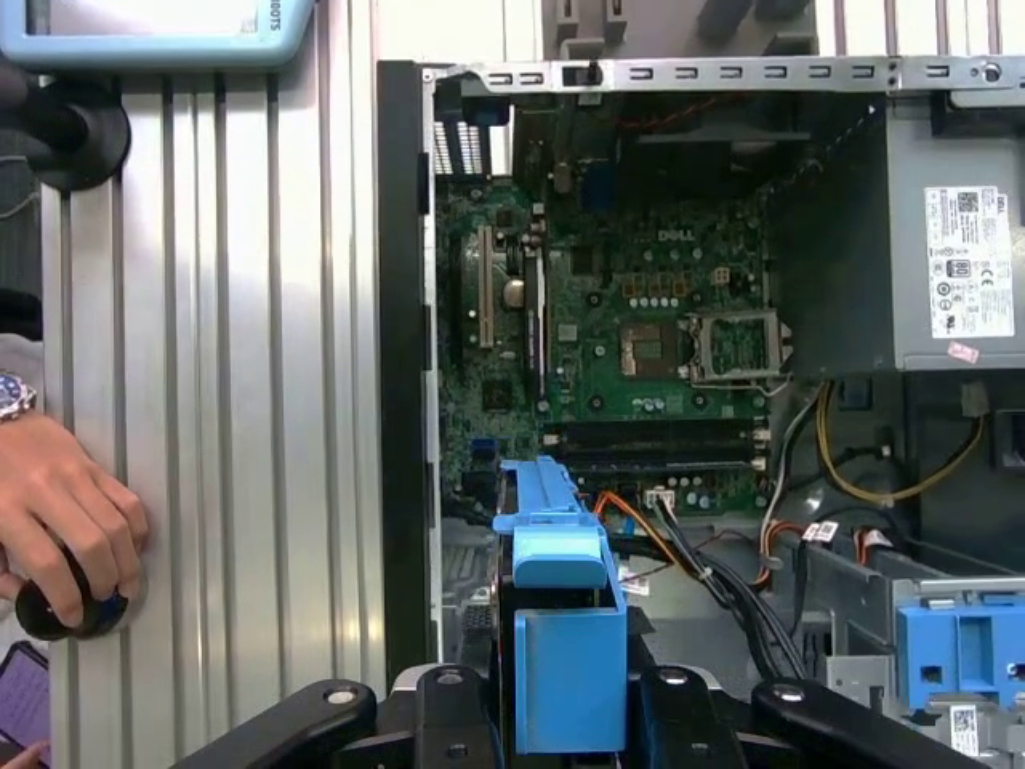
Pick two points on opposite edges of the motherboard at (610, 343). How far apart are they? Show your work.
Real size ~ 20.1 cm
Opposite edges: (610, 209), (610, 489)
Size in pixels = 489 - 209 = 280 px
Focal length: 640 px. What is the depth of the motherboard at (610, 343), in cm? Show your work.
Depth = focal length * real size / size in pixels = 640 * 20.1 / 280 = 45.9 cm
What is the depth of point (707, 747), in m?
0.09
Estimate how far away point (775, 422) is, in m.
0.46
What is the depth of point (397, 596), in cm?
30.0
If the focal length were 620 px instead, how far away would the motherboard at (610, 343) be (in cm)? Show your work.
Depth = focal length * real size / size in pixels = 620 * 20.1 / 280 = 44.5 cm
